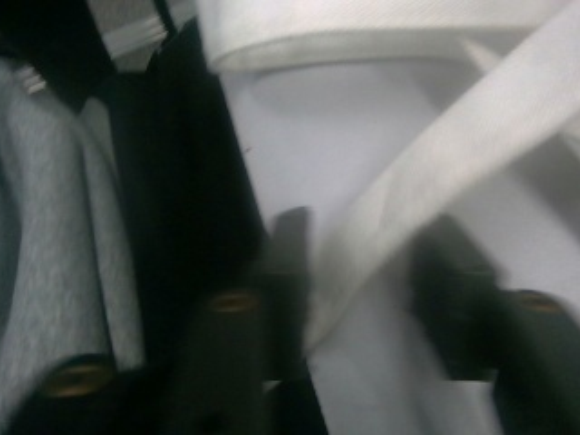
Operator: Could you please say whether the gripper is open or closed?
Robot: The gripper is open.
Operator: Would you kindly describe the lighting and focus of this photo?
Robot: Dim and rather blurry.
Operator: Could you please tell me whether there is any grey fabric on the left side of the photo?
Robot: Yes, there is.
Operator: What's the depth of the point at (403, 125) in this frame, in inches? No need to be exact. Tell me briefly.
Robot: It's roughly 4 in from the lens.
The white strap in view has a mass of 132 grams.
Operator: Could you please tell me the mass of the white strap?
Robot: The white strap has a mass of 132 grams.
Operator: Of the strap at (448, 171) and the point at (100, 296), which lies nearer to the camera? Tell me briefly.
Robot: Looks like the strap at (448, 171).
